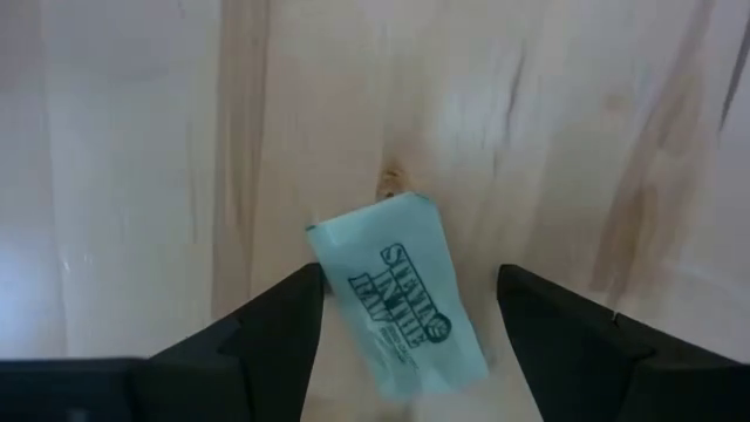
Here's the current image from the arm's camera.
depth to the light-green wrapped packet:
11 cm
